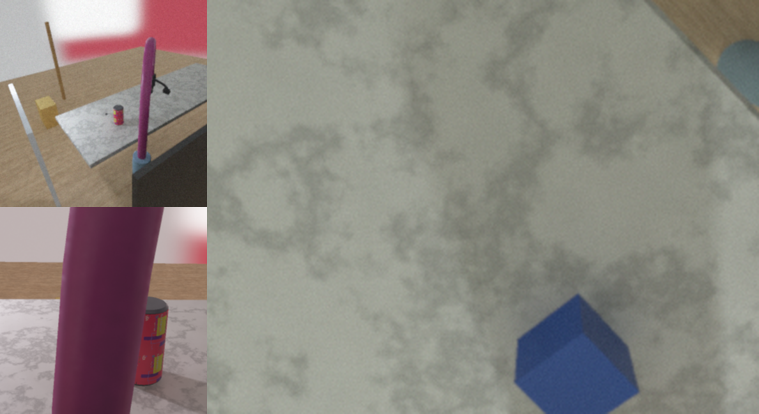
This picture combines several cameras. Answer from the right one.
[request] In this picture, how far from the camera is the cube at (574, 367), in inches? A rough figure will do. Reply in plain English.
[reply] In this image, the depth of the cube at (574, 367) is roughly 8 inches.
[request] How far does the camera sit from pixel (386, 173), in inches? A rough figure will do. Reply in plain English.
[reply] Relative to the camera, pixel (386, 173) sits at a depth of 9 inches.
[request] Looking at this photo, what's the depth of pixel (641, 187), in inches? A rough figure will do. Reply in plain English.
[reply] The range from the camera to pixel (641, 187) is 8 inches.
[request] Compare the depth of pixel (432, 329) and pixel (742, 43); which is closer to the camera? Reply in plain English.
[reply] In the comparison between pixel (432, 329) and pixel (742, 43), the closer to the camera is pixel (432, 329).
